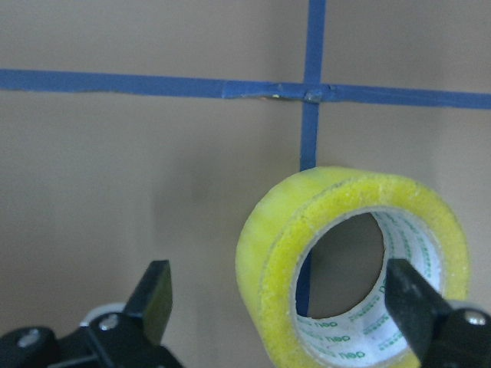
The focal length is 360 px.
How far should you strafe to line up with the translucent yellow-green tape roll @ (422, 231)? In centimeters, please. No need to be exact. 7 centimeters to the right
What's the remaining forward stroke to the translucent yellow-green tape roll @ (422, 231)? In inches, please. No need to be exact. 1 inch
